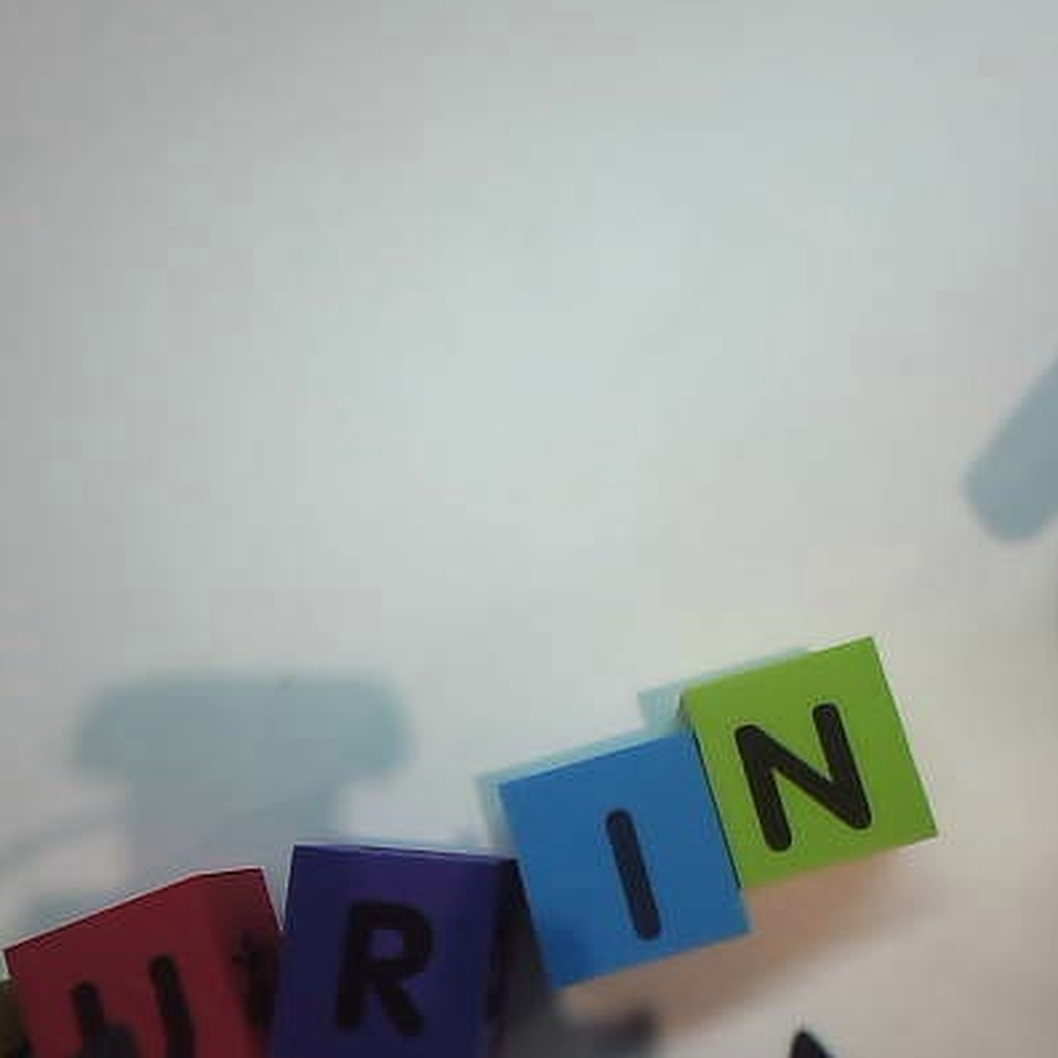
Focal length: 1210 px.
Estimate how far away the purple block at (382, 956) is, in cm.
28.9
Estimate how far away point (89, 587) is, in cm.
36.6
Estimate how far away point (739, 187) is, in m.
0.376
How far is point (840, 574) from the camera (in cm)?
35.0
